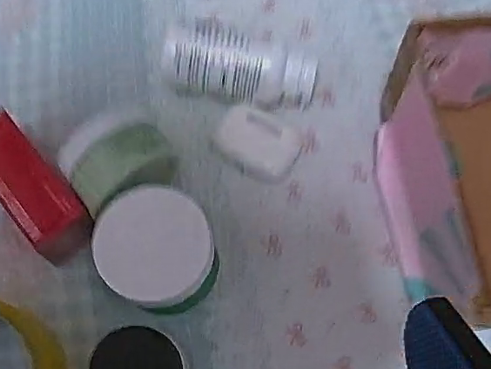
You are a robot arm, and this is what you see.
- Which side edge, left or right, would the white lid @ [154, 249] leave the frame through if it took the shortest horizontal path out?
- Left
- Would pulling the white lid @ [154, 249] to the right bring it closer to the centre of the photo?
- Yes
- In a horizontally flipped print of this photo, which half, right or left, should you tell a friend to check for the part of the red box @ [25, 186]?
- Right
